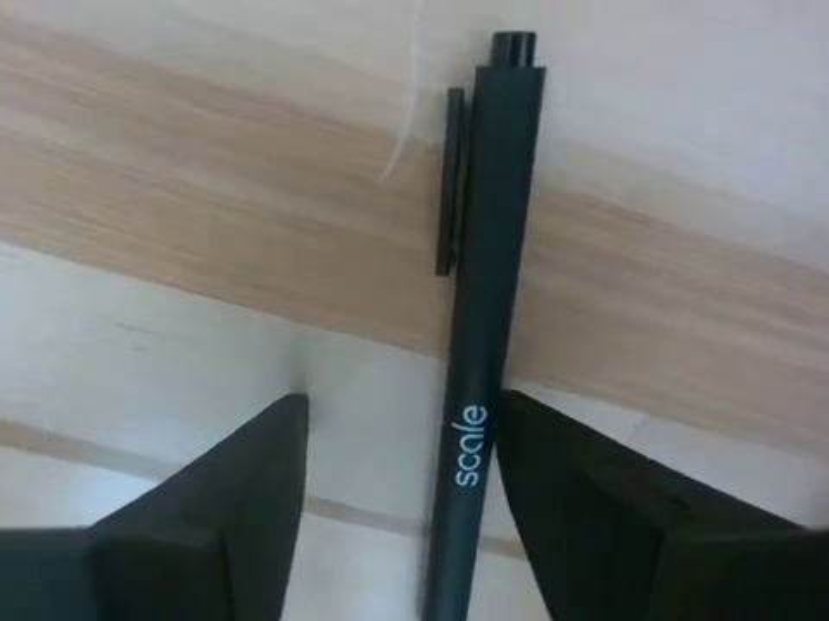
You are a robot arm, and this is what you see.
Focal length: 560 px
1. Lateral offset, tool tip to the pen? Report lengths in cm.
right by 0.9 centimeters
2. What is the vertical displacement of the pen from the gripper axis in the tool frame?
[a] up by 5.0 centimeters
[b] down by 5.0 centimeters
[a]
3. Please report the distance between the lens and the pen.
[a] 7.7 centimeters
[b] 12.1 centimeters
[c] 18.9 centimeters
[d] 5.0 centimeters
[a]
